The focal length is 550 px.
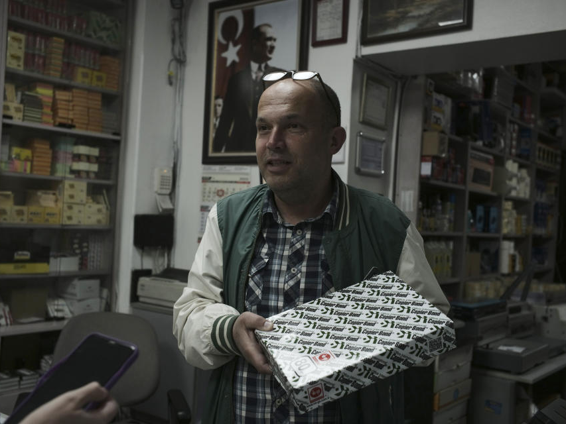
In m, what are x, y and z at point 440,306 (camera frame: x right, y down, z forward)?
(0.42, 0.25, 1.46)

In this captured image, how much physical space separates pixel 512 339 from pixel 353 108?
2069 millimetres

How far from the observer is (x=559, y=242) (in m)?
7.02

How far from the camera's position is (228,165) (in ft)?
12.3

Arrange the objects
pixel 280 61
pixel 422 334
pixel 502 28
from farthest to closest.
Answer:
1. pixel 280 61
2. pixel 502 28
3. pixel 422 334

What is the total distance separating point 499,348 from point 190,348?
2.78 meters

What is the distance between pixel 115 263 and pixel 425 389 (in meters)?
2.30

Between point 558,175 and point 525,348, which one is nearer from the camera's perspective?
point 525,348

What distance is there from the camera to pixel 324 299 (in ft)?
4.27

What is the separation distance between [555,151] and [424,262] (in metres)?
5.42

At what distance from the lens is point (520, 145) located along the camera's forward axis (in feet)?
17.9

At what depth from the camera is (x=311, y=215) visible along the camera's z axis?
5.09 feet

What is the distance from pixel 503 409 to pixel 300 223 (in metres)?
2.60

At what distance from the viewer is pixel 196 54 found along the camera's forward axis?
4001 mm

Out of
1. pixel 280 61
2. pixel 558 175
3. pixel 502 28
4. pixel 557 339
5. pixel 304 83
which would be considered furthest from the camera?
pixel 558 175

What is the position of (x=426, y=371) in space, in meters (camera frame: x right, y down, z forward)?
(0.83, 0.92, 3.17)

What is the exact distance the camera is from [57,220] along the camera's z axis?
3.76m

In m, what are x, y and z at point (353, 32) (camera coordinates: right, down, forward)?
(0.41, -1.04, 3.18)

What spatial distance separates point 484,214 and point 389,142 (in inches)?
61.5

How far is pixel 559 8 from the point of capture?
2.55 meters

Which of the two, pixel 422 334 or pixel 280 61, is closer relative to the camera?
pixel 422 334

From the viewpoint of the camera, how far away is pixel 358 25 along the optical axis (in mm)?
3173

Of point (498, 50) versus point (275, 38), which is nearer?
point (498, 50)
